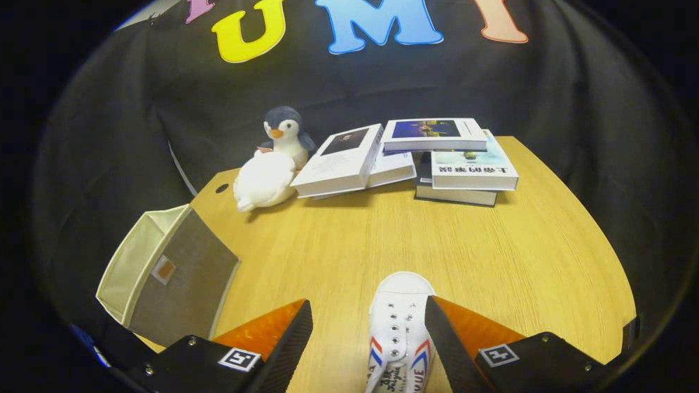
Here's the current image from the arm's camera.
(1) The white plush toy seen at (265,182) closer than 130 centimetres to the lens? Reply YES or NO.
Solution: YES
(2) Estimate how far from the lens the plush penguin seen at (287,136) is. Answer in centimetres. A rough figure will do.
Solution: About 58 centimetres
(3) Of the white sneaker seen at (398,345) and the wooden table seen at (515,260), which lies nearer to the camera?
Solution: The white sneaker
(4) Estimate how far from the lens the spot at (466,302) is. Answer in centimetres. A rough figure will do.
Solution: About 25 centimetres
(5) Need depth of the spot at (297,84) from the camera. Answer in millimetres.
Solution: About 689 millimetres
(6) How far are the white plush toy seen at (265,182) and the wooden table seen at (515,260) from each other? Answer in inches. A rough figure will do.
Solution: About 21 inches
